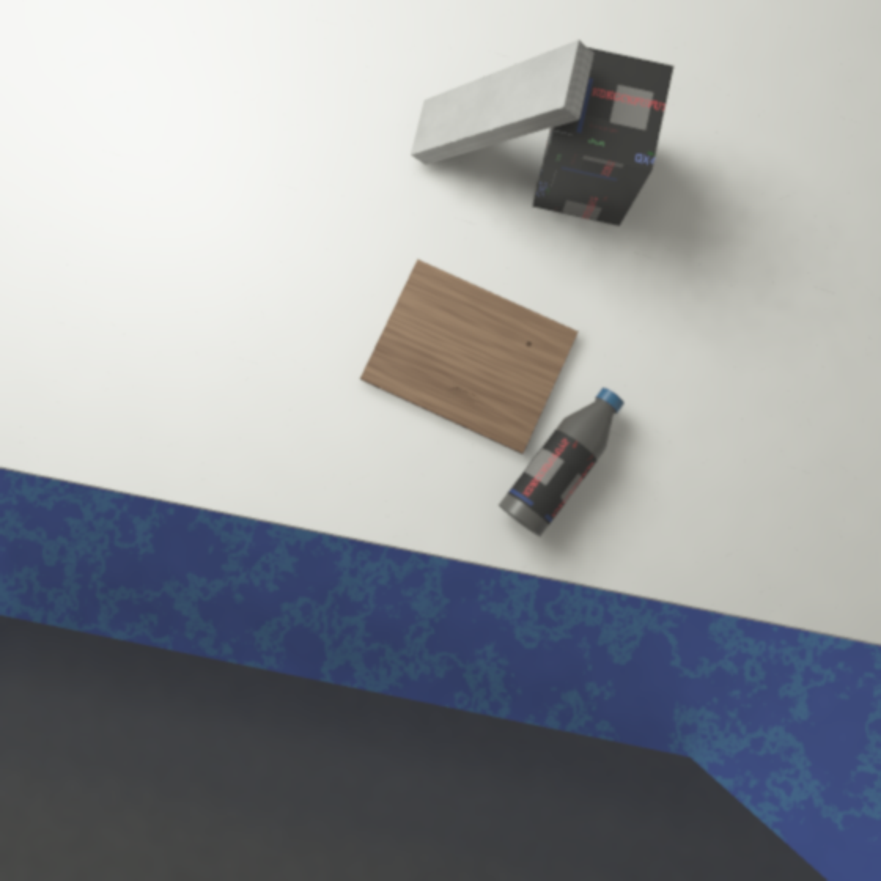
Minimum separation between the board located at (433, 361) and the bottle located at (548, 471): 1.5 cm
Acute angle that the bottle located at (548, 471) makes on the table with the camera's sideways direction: 52 deg
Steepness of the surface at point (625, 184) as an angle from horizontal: 90 deg
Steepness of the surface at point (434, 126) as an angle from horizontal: 48 deg
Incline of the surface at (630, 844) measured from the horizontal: 90 deg
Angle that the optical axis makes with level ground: 83 deg
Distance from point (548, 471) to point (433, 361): 18.0 cm
